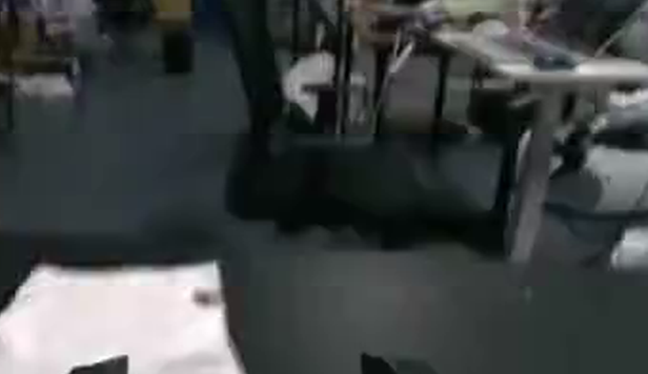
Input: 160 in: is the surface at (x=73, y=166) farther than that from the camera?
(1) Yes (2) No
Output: (2) No
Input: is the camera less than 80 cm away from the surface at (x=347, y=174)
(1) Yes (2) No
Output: (2) No
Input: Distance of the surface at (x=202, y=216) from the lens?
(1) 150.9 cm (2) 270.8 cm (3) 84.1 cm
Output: (2) 270.8 cm
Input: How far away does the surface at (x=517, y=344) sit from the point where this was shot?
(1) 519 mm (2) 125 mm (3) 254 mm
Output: (1) 519 mm
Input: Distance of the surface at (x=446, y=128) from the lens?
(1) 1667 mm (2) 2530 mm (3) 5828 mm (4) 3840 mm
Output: (4) 3840 mm
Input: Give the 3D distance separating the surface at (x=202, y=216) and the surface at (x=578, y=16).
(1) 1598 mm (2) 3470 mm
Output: (1) 1598 mm
